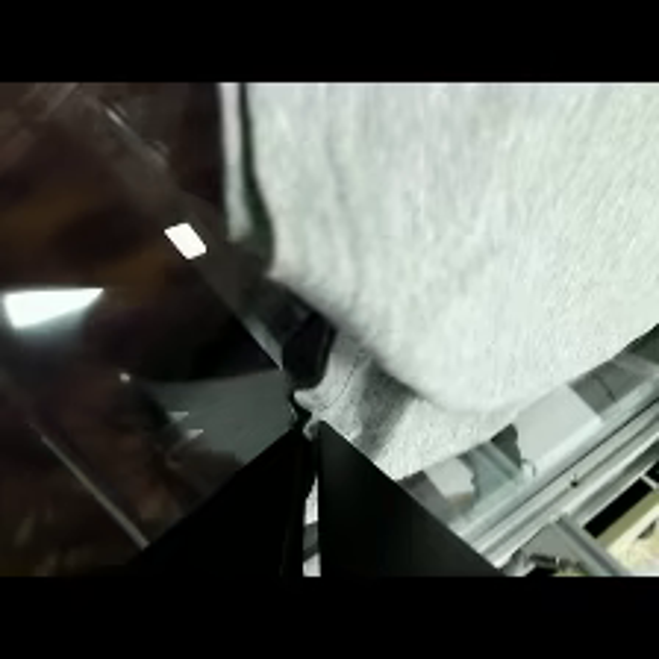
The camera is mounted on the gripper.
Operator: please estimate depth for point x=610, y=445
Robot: 53.4 cm
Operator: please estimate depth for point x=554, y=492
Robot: 50.2 cm
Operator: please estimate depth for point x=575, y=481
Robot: 51.7 cm
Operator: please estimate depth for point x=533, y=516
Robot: 48.6 cm
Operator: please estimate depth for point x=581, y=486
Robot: 51.4 cm
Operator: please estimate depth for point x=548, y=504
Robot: 49.7 cm
